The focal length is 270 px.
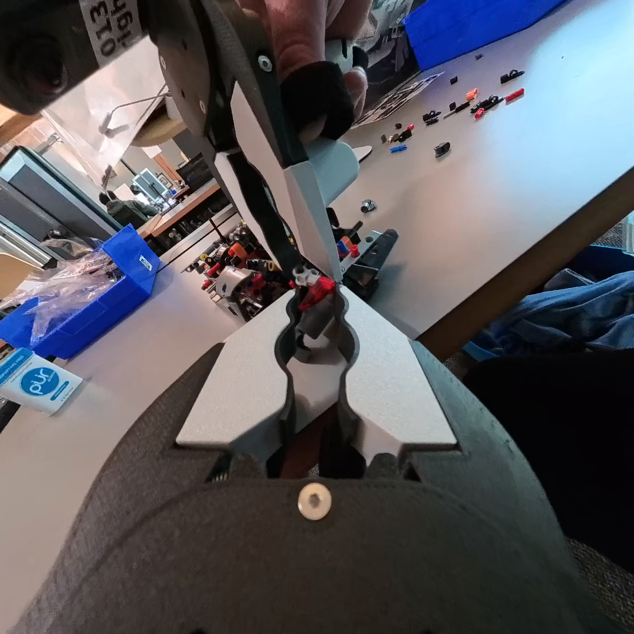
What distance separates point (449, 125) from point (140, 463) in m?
0.403

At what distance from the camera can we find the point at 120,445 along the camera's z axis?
63 mm

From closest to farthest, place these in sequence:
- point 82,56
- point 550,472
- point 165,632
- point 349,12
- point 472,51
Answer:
point 165,632 < point 82,56 < point 349,12 < point 550,472 < point 472,51

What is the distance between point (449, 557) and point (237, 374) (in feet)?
0.207

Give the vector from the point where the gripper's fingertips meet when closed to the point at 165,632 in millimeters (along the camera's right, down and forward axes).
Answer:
(-21, 58, -115)

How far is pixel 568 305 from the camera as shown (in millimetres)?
562

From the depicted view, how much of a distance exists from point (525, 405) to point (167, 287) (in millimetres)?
532

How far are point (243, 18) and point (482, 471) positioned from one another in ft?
0.562

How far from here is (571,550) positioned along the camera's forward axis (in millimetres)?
538

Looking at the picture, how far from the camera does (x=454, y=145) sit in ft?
0.863

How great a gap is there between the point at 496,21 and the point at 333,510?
2.348 ft

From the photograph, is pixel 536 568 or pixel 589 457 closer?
pixel 536 568

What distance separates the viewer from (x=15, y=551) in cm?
18.2

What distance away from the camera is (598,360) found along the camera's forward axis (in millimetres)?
248

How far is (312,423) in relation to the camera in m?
0.132

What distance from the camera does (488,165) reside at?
0.684ft

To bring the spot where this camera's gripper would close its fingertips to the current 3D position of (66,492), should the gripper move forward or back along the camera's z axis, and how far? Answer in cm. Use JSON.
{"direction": "forward", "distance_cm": 4.7}

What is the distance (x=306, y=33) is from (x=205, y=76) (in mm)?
53

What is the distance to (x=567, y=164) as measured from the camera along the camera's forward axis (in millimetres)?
164

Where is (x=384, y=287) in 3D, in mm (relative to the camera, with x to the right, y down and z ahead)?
(44, -19, 174)

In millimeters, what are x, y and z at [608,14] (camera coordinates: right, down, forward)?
(316, -328, 288)

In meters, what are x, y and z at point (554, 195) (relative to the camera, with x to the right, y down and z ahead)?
(0.136, -0.069, 0.152)

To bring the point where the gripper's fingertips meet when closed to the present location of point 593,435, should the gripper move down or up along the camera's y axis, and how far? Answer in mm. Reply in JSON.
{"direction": "down", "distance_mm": 111}

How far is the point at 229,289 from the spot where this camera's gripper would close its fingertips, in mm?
67

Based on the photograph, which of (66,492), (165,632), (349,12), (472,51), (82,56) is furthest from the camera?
(472,51)

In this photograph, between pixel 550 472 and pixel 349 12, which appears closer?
pixel 349 12
